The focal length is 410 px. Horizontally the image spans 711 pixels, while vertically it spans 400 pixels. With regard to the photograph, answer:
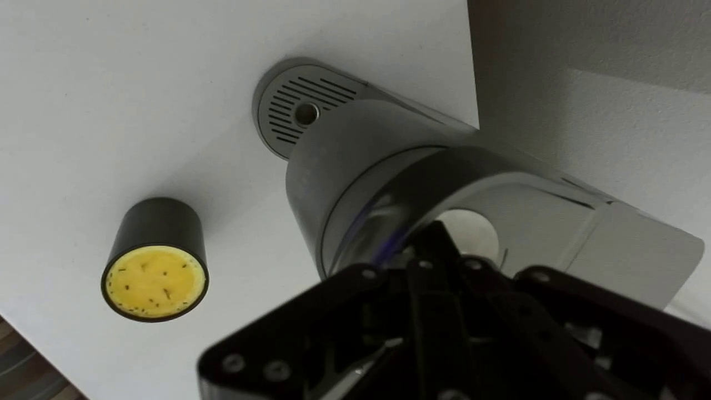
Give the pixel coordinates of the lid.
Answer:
[532, 214]

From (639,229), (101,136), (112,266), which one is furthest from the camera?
(101,136)

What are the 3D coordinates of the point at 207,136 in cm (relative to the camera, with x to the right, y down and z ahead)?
(-15.4, -6.8, 42.5)

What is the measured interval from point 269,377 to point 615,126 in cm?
64.2

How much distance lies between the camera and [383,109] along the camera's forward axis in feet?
0.809

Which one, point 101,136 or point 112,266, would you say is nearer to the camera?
point 112,266

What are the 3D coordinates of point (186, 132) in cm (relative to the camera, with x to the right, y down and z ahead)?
(-17.3, -7.1, 41.6)

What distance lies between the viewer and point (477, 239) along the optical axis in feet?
0.641

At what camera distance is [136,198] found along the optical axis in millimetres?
429

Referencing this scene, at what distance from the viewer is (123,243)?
0.366m

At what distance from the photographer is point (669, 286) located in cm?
28.4

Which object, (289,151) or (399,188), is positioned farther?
(289,151)

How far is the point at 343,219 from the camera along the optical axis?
0.182 m

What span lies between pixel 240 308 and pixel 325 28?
0.360 meters

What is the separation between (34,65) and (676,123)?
0.680m

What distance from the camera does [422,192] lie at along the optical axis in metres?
0.162

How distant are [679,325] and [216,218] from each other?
440 millimetres

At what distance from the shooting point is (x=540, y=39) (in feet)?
2.089
